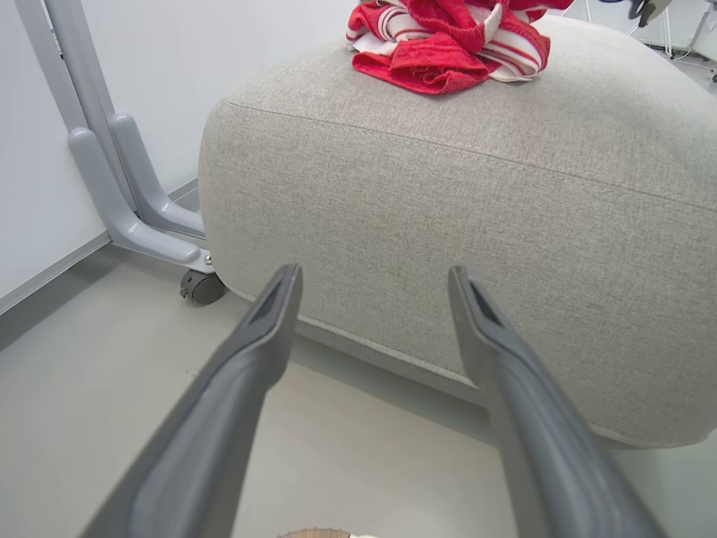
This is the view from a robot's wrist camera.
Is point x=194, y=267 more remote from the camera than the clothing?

Yes.

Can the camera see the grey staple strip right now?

No.

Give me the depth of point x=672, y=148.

25.1 cm.

